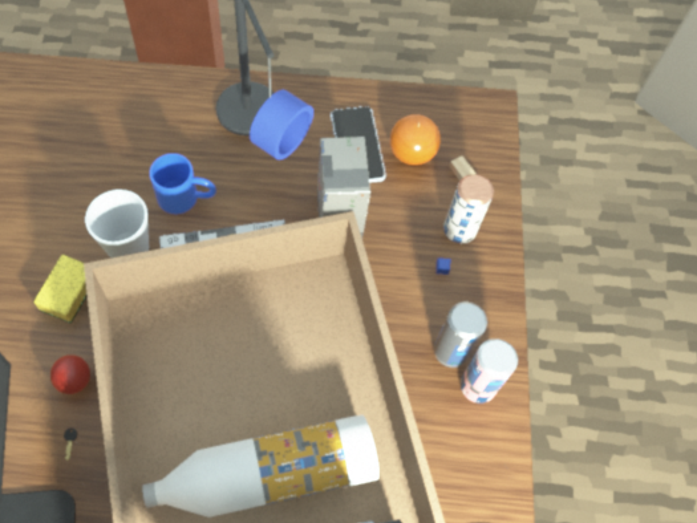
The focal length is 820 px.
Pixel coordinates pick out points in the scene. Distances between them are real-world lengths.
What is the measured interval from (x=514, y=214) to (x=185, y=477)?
0.674 m

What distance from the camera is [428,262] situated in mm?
1325

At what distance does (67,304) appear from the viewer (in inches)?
47.82

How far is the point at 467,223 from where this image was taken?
4.192ft

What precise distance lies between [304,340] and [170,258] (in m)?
0.239

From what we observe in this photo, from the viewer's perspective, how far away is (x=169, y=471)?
1.155 meters

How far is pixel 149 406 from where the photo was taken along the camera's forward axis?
1.192m

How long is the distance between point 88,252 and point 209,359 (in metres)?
0.270

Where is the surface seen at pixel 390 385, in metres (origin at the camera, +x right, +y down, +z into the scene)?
(0.058, 0.171, 1.148)

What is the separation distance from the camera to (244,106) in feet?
4.620

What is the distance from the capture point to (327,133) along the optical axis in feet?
4.657

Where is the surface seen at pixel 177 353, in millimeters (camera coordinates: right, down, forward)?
(-258, 139, 1229)

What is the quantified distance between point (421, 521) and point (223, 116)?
731 millimetres

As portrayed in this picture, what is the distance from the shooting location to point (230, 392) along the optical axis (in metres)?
1.210

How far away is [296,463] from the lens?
1.086 meters

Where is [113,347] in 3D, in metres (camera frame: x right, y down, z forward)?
(-0.354, 0.129, 1.221)

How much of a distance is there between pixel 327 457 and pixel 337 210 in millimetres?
359
